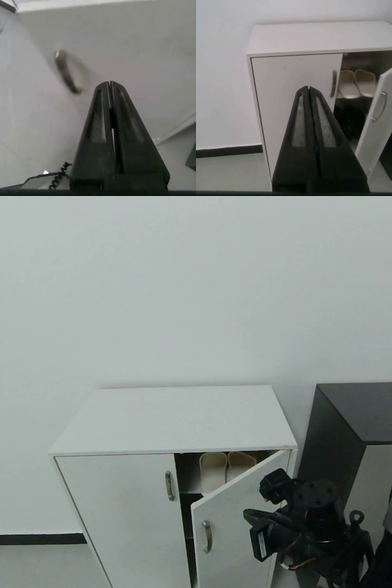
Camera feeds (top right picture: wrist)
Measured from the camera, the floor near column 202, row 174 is 110.1 centimeters away.
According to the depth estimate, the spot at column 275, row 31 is 65.7 centimeters from the camera.
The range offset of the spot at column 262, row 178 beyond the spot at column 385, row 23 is 31.7 centimeters.
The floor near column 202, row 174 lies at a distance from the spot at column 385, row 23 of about 130.6 centimeters.
